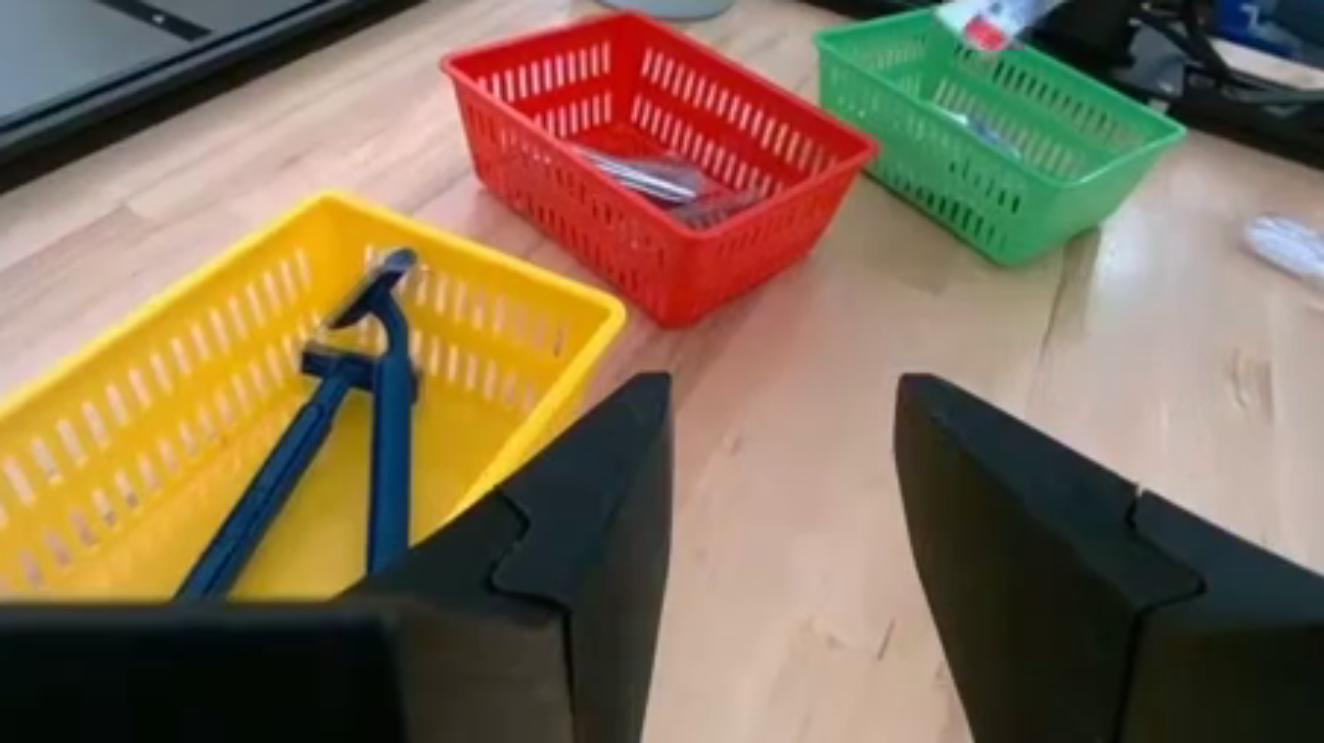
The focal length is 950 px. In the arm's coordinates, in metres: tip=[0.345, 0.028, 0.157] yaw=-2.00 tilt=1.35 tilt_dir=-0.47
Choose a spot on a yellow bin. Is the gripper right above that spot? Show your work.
Yellow bin: at (66, 503)
Going straight down, the gripper lands: below the image
Offset right in the image ≈ -0.150 m
Offset up in the image ≈ 0.085 m
Image right, in the arm's axes = (cos(yaw), sin(yaw)) = (cos(-2.00), sin(-2.00)) = (-0.416, -0.909)
Image up, in the arm's axes = (-sin(yaw), cos(yaw)) = (0.909, -0.416)
Move = offset right × image right + offset up × image up = -0.150 × (-0.416, -0.909) + 0.085 × (0.909, -0.416) = (0.140, 0.101) m
Goal = tip + move = (0.345, 0.028) + (0.140, 0.101) = (0.485, 0.129) m
Length of the move = √(0.140² + 0.101²) = 0.173 m
Lined up (within 0.02 m)? 0.173 ≥ 0.02, so no
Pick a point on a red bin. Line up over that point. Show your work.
Red bin: at (609, 86)
Going straight down, the gripper lands: below the image
Offset right in the image ≈ -0.036 m
Offset up in the image ≈ 0.351 m
Image right, in the arm's axes = (cos(yaw), sin(yaw)) = (cos(-2.00), sin(-2.00)) = (-0.416, -0.909)
Image up, in the arm's axes = (-sin(yaw), cos(yaw)) = (0.909, -0.416)
Move = offset right × image right + offset up × image up = -0.036 × (-0.416, -0.909) + 0.351 × (0.909, -0.416) = (0.334, -0.113) m
Goal = tip + move = (0.345, 0.028) + (0.334, -0.113) = (0.679, -0.085) m
Length of the move = √(0.334² + (-0.113)²) = 0.353 m
Lined up to begin with (within 0.02 m)? 0.353 ≥ 0.02, so no
